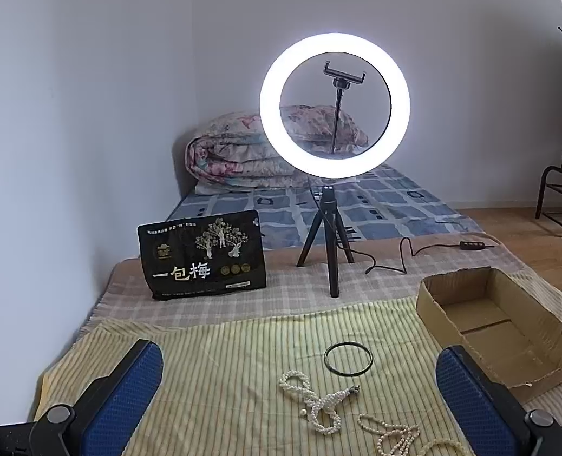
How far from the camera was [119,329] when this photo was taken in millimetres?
513

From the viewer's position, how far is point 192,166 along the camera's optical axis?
1.274 m

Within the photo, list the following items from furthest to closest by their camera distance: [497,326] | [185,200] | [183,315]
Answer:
[185,200] → [183,315] → [497,326]

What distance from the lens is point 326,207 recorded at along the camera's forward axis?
62.2 cm

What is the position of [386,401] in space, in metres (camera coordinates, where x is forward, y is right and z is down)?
(0.362, 0.132, 0.216)

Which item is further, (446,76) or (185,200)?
(446,76)

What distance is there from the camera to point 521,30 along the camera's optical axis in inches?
57.83

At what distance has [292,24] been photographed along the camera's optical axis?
154.6 cm

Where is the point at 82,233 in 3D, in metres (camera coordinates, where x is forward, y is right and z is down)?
(0.593, -0.403, 0.005)

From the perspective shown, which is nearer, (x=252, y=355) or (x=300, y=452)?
(x=300, y=452)

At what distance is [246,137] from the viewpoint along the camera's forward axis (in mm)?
1264

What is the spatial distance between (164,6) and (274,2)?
67.4cm

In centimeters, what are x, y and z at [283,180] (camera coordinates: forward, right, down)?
(136.2, 1.2, -19.4)

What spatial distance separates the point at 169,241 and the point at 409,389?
1.565 ft

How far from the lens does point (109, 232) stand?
2.333 feet

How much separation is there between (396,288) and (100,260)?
2.043 feet

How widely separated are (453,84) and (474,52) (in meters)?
0.278

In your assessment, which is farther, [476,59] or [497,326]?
[476,59]

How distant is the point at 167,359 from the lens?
453mm

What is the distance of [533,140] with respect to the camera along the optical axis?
5.766 feet

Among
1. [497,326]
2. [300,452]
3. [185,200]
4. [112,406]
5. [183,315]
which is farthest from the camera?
[185,200]

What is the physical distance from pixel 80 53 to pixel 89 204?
0.333 meters

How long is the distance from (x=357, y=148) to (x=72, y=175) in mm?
1074
